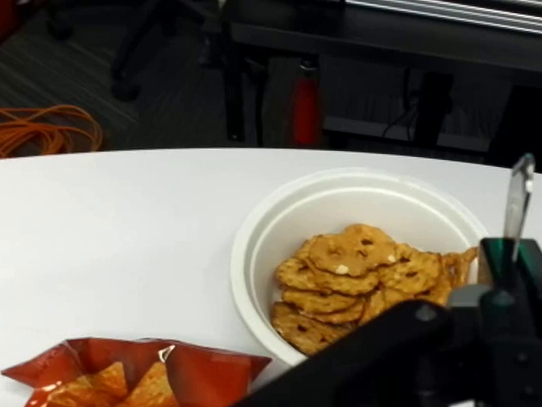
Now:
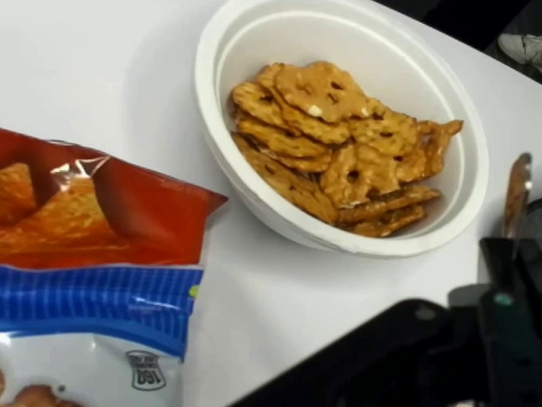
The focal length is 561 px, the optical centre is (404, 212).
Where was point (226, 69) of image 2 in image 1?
[262, 254]
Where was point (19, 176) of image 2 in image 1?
[116, 371]
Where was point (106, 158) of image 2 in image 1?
[173, 346]
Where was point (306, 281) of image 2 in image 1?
out of view
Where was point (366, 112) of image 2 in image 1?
[393, 259]
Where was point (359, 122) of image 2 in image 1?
[388, 269]
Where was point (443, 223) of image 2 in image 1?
hidden
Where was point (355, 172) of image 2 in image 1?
hidden
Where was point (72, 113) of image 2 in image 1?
[165, 313]
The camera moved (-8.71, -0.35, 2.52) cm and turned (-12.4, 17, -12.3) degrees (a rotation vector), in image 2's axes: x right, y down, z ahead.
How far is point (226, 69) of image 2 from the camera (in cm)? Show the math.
In image 1: (262, 254)
Lens distortion: small
With the camera's turn undone = (262, 254) rotated by (12.4, -17, 12.3) degrees = (68, 73)
Shift in x = 68 - 226 = -158 px
Pixels from centre = 68 - 404 = -336 px
Depth = (focal length × move right - pixels from centre × move ahead) / shift = (561 × (-8.71) - (-336) × 2.52) / (-158) = (-4886.31 - (-846.72)) / (-158) = -4039.59 / (-158) = 25.6 cm
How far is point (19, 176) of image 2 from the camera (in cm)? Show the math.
In image 1: (116, 371)
Lens distortion: small
With the camera's turn undone = (116, 371) rotated by (12.4, -17, 12.3) degrees = (-149, 170)
Shift in x = -149 - 19 = -168 px
Pixels from centre = -149 - 404 = -553 px
Depth = (focal length × move right - pixels from centre × move ahead) / shift = (561 × (-8.71) - (-553) × 2.52) / (-168) = (-4886.31 - (-1393.56)) / (-168) = -3492.75 / (-168) = 20.8 cm
